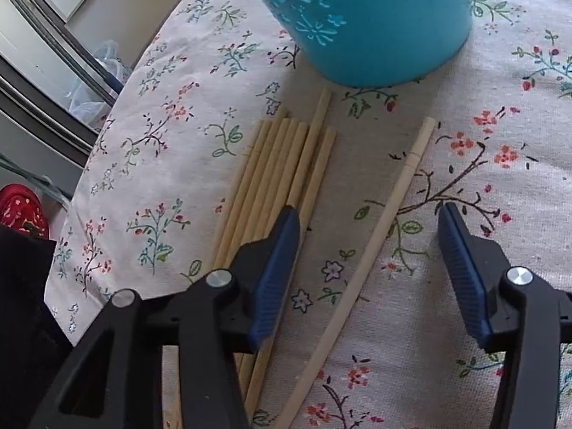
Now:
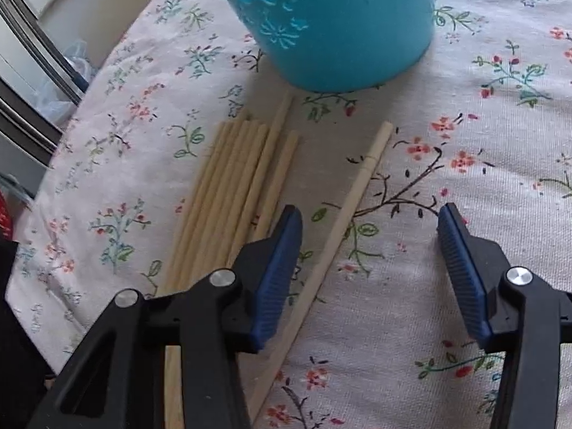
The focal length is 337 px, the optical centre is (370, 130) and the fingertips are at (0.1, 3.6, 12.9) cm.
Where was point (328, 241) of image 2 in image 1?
[371, 239]
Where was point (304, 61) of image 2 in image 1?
[342, 57]
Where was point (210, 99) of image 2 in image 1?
[246, 97]
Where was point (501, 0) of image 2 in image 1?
out of view
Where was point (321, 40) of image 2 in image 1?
[359, 35]
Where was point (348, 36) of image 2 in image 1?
[387, 31]
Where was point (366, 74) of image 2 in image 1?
[406, 68]
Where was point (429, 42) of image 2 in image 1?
[468, 34]
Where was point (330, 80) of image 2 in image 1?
[368, 75]
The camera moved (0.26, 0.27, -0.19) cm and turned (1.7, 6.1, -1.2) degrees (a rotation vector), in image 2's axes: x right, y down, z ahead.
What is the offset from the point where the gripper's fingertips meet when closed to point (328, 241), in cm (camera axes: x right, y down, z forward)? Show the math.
Match in image 1: (371, 239)
Lens distortion: small
Without the rotation = (371, 239) rotated by (-1.7, -6.1, 1.2) degrees = (332, 250)
Parallax in y = 250 − 241 = 9 px, too small to triangulate
Depth by eye ≈ 12.9 cm
Right of the camera ≈ -1.7 cm
Down from the camera ≈ 4.4 cm
From the fingertips = (right, down, depth) − fingertips = (-1.7, 4.4, 12.9) − (0.1, 3.6, 12.9) = (-1.8, 0.8, 0.0) cm
Between the fingers? yes
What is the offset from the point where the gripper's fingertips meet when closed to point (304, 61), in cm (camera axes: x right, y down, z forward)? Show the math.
Match in image 1: (342, 57)
Lens distortion: small
Without the rotation = (342, 57) rotated by (-1.7, -6.1, 1.2) degrees = (307, 65)
Parallax in y = 65 − 61 = 4 px, too small to triangulate
Depth by eye ≈ 15.1 cm
Right of the camera = (x − centre x) × depth ÷ focal length = (304 − 370) × 15.1 ÷ 337 = -3.0 cm
Down from the camera = (y − centre y) × depth ÷ focal length = (61 − 130) × 15.1 ÷ 337 = -3.1 cm
From the fingertips = (right, down, depth) − fingertips = (-3.0, -3.1, 15.1) − (0.1, 3.6, 12.9) = (-3.1, -6.7, 2.2) cm
Between the fingers? no
